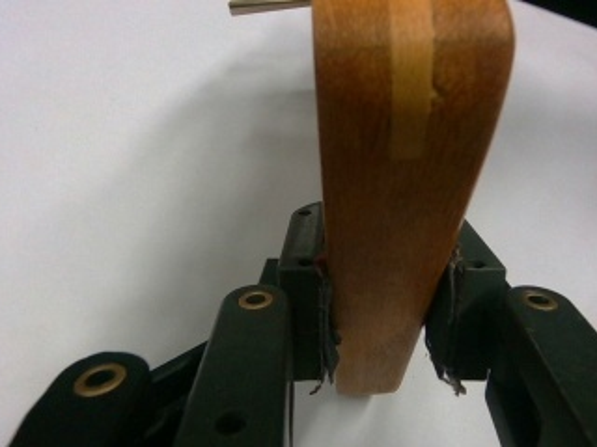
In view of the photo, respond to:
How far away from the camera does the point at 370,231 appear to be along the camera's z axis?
0.06 m

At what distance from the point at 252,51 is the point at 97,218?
0.14 m

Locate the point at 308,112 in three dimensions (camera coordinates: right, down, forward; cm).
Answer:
(0.6, -6.1, 22.5)

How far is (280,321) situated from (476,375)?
0.137 ft

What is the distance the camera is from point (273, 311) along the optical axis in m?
0.07

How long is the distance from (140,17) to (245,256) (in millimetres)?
188

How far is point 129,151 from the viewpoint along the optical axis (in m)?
0.20

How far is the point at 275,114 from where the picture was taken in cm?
22.2

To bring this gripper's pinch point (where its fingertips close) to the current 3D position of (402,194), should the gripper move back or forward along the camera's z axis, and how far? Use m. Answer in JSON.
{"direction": "back", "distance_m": 0.055}

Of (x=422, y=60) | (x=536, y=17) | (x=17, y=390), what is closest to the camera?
(x=422, y=60)

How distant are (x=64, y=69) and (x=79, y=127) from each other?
4.7cm

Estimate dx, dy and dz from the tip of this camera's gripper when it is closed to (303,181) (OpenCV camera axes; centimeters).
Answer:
(-1.8, -2.8, 8.3)

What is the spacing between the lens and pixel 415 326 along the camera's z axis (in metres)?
0.09

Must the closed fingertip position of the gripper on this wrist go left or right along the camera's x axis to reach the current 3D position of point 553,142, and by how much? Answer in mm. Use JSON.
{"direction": "right", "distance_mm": 131}

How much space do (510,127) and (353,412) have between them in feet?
0.62

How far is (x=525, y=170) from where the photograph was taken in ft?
0.69

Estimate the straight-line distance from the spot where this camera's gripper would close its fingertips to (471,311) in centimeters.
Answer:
4.2

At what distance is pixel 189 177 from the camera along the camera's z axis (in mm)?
192

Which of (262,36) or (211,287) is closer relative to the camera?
(211,287)

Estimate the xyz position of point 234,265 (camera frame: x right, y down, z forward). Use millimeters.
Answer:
(-26, 17, 167)

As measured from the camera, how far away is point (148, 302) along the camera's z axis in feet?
0.51

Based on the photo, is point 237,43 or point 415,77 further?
point 237,43

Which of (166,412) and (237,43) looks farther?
(237,43)

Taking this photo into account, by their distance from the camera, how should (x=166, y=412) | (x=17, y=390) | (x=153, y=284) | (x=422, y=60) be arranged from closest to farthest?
(x=422, y=60)
(x=166, y=412)
(x=17, y=390)
(x=153, y=284)

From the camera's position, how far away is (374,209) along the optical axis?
60 mm

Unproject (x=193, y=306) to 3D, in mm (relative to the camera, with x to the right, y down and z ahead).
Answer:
(-39, 31, 156)
